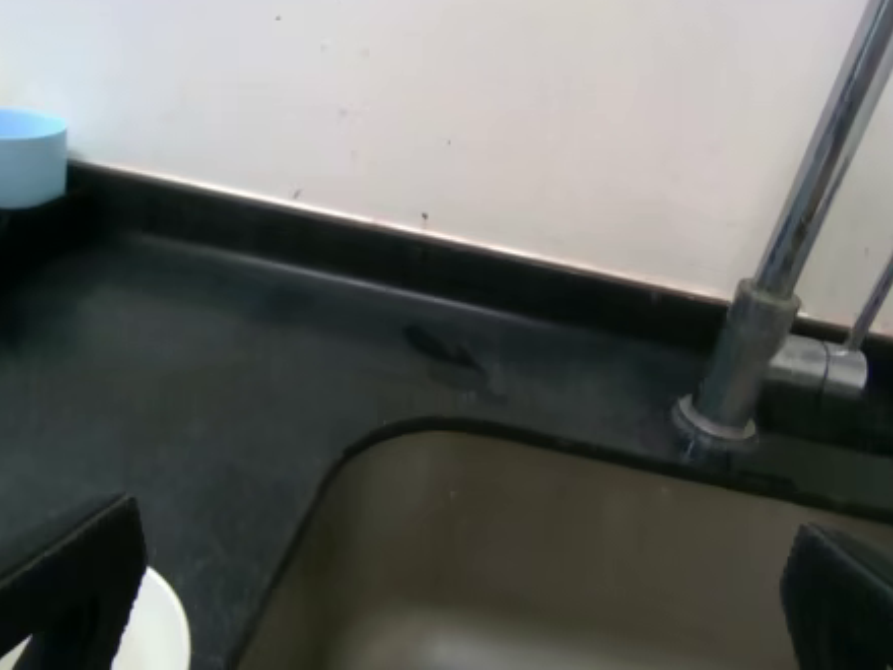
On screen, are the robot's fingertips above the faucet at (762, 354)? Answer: No.
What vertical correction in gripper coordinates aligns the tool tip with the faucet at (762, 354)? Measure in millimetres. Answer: Go 127 millimetres down.
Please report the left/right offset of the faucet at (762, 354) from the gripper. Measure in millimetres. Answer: Just about 166 millimetres to the right.
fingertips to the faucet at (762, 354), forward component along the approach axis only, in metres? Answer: Looks like 0.259 metres.
